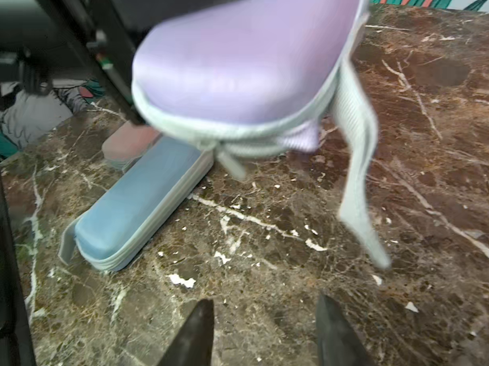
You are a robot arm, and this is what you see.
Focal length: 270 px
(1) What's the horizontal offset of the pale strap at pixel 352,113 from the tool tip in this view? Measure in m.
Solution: 0.030 m right
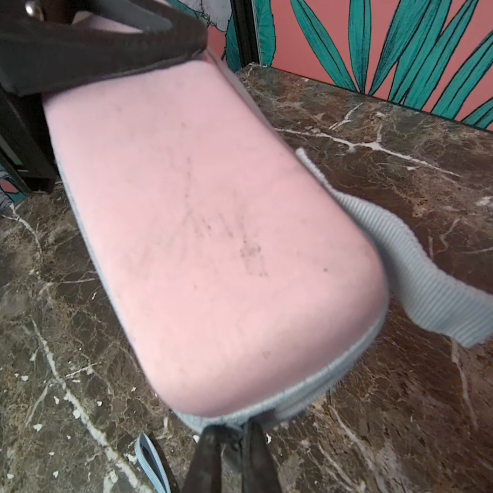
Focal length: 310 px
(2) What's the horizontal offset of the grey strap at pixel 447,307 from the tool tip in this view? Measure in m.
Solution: 0.061 m right
